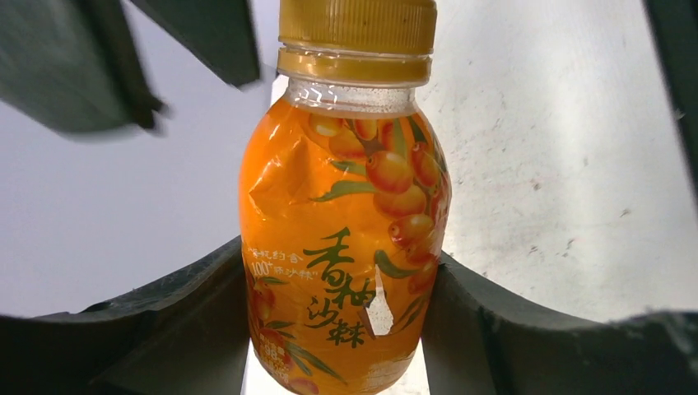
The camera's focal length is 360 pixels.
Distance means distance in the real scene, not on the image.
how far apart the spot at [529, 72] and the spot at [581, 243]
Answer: Around 16.8 cm, point to point.
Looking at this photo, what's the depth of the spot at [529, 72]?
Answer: Its depth is about 33.7 cm.
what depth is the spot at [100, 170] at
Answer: The spot at [100, 170] sits about 63.2 cm away.
